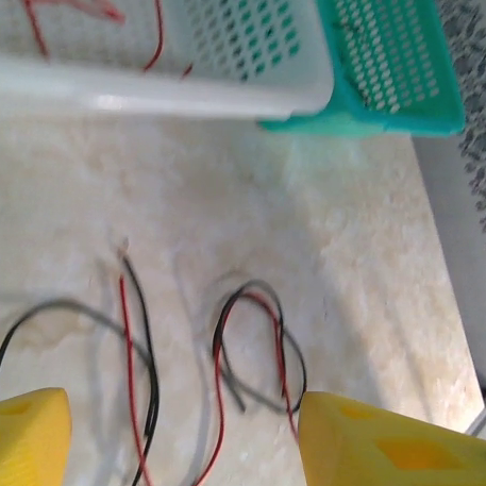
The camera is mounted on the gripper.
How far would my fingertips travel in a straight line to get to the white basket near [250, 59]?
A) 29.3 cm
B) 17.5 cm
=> A)
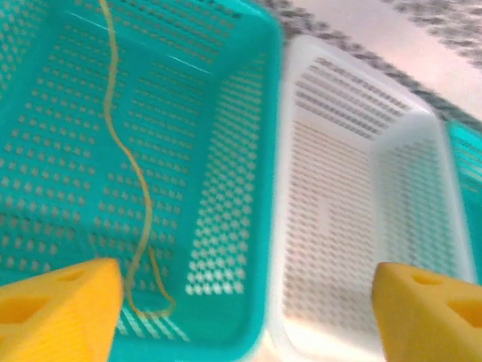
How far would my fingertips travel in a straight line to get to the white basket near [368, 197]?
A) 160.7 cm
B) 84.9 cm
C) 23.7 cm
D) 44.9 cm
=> D)
